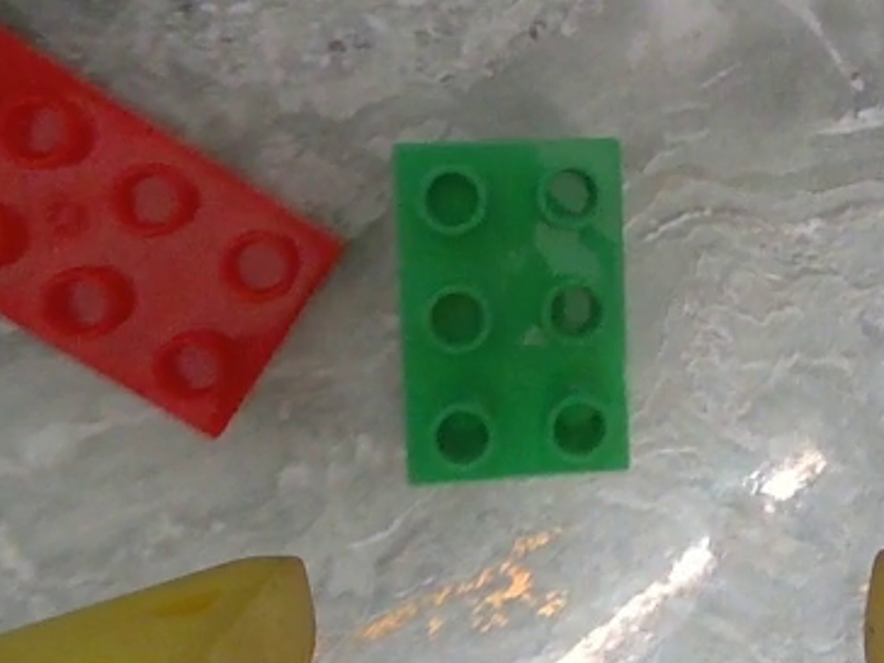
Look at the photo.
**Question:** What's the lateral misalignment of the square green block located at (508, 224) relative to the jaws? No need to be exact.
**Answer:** left by 1 centimetre

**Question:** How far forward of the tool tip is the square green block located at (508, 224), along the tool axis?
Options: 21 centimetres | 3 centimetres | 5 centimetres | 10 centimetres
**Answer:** 5 centimetres

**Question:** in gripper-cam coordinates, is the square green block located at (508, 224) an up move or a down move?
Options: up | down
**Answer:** up

